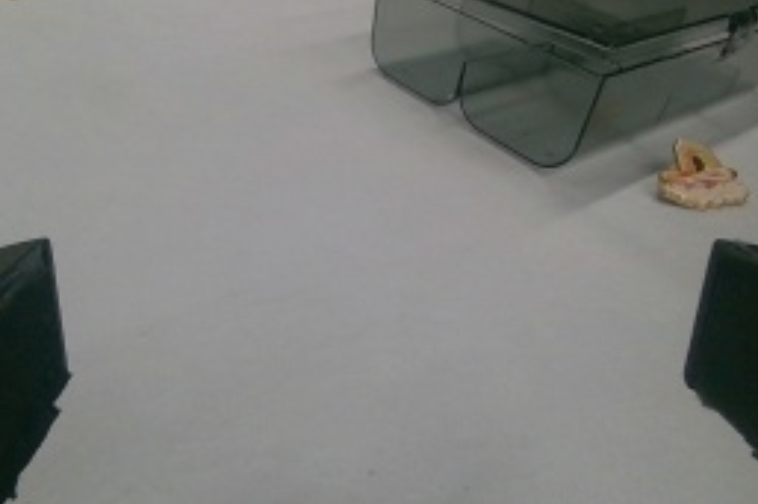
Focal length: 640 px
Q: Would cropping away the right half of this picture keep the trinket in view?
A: no
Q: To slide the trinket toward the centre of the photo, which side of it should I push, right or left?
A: right
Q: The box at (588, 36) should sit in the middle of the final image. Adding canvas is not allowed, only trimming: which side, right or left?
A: left
